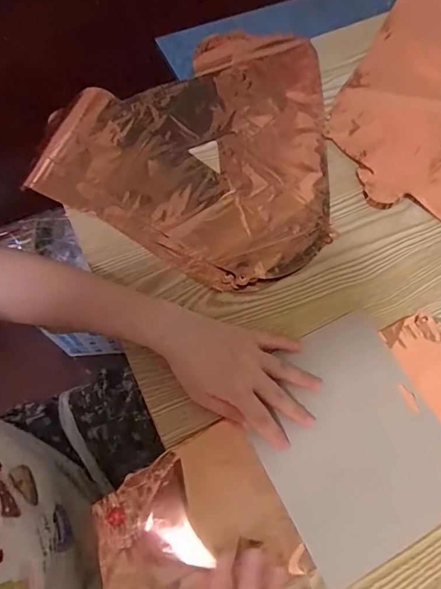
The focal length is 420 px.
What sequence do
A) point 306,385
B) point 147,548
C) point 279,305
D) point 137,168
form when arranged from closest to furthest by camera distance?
point 147,548, point 306,385, point 279,305, point 137,168

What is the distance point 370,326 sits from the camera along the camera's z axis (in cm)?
43.3

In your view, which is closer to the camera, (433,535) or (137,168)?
(433,535)

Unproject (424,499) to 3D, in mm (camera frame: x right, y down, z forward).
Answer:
(176, 177, 370)

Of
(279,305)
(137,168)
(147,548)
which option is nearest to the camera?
(147,548)

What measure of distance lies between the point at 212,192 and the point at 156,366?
0.689ft

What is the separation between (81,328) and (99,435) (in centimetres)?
18.3

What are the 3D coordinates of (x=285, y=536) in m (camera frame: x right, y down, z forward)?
(0.053, 0.199, 0.352)

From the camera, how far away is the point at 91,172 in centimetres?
49.7

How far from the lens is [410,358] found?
1.370 feet

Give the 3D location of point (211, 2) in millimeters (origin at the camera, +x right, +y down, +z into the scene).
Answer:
(-21, -650, 937)

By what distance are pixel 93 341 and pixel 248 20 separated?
79.4 centimetres

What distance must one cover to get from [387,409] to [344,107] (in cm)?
38.0

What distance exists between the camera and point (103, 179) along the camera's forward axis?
49.3 centimetres

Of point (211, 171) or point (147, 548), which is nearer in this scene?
point (147, 548)

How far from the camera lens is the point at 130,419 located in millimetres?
481

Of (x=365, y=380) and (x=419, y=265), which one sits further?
(x=419, y=265)

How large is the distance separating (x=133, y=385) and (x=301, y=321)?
0.214 meters

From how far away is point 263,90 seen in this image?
0.559 meters

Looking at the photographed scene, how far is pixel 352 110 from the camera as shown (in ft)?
1.794

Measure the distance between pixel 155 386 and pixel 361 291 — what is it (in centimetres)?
23.5

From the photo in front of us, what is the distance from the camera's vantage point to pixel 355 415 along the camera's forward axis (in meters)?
0.398

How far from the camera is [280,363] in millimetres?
398
